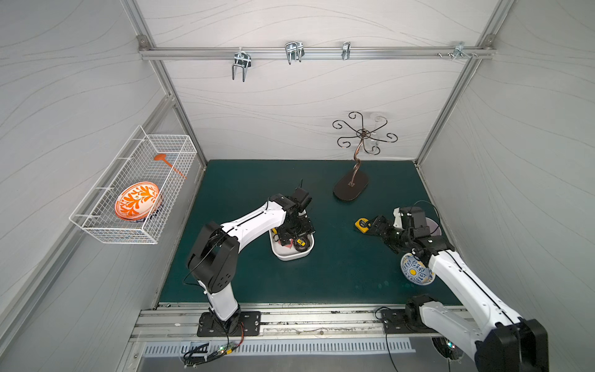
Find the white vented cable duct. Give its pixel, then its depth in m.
(262, 346), 0.708 m
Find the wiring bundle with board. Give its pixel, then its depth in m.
(188, 360), 0.686 m
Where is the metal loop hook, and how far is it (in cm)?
(294, 50), 78.2 cm
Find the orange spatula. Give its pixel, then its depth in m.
(159, 156), 0.796 m
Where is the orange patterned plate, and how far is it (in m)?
(138, 199), 0.651 m
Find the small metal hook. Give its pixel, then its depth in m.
(346, 50), 0.800 m
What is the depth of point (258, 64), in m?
0.873
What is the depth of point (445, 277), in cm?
52.9
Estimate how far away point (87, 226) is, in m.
0.552
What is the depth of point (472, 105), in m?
0.905
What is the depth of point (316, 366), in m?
0.680
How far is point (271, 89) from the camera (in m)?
0.951
